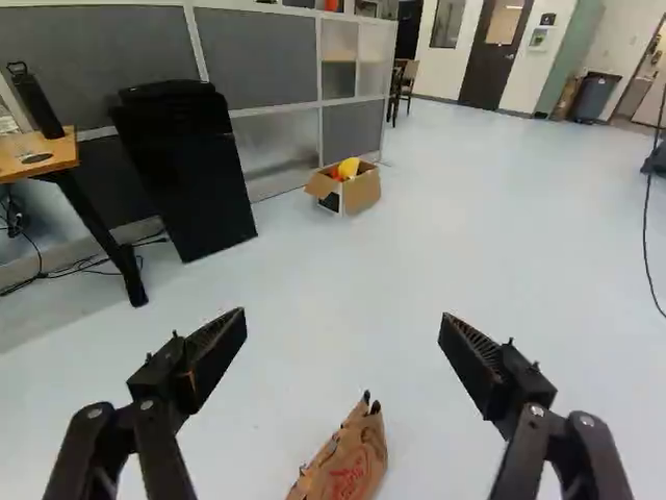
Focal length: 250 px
Prompt: Depth to the bag located at 355,458, please.
Response: 587 mm

Prompt: How much more depth does pixel 434,235 have than pixel 290,434?
Response: 910 mm

Prompt: For this image, determine the depth of pixel 603,43.
Response: 4615 mm

